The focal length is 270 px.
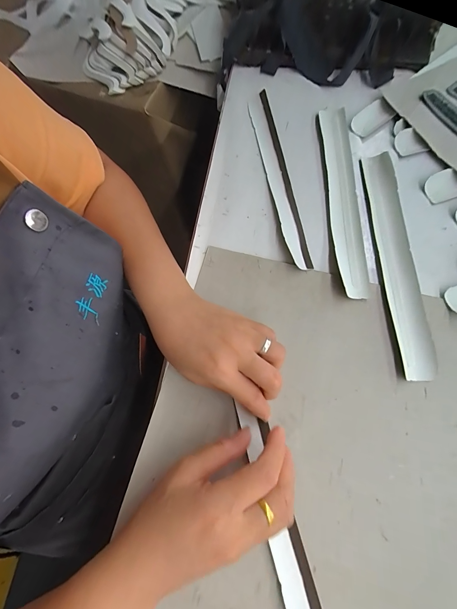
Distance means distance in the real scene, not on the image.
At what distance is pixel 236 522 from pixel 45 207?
0.809 feet

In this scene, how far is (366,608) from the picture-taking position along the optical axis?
20.3 centimetres

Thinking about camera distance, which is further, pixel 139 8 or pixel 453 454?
pixel 139 8

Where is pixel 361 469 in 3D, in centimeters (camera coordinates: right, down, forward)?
(11.3, 14.1, 23.2)

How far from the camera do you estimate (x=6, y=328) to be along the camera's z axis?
17.4cm

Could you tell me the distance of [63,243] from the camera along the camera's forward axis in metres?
0.211

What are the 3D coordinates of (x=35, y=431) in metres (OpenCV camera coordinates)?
(-0.131, 0.087, 0.185)

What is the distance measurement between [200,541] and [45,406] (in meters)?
0.135

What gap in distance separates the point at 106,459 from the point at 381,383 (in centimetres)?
32.3

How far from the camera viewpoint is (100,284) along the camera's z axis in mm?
229

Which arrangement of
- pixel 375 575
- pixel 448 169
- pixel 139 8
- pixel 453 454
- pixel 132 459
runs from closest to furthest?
pixel 375 575
pixel 453 454
pixel 448 169
pixel 132 459
pixel 139 8

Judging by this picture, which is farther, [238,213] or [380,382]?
[238,213]

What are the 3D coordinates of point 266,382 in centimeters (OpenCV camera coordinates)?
(3.0, 6.1, 21.3)

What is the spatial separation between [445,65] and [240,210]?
342 mm

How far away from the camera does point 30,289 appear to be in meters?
0.191

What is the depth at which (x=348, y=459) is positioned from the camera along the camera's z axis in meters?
0.235

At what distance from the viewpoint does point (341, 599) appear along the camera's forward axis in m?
0.205

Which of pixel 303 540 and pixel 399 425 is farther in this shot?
pixel 399 425

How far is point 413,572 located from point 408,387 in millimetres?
138

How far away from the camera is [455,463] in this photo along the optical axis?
232mm

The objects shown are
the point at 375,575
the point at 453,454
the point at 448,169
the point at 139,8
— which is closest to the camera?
the point at 375,575

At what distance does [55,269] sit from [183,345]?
111 mm

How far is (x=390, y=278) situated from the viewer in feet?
0.923
